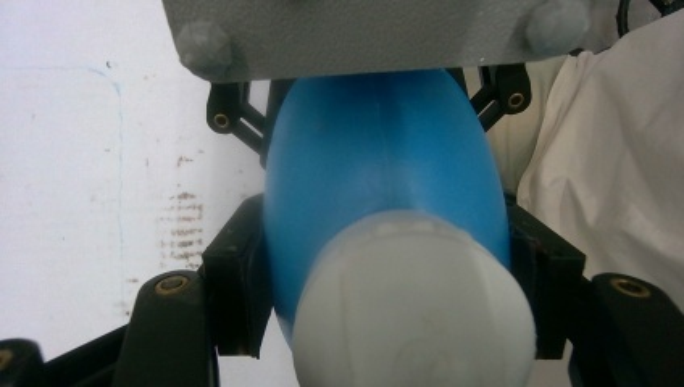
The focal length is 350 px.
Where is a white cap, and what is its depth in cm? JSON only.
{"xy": [413, 318], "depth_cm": 5.2}
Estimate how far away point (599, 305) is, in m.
0.06
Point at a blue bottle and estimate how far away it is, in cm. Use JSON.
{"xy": [378, 149], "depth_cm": 7.3}
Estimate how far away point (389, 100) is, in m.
0.08
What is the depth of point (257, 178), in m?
0.33
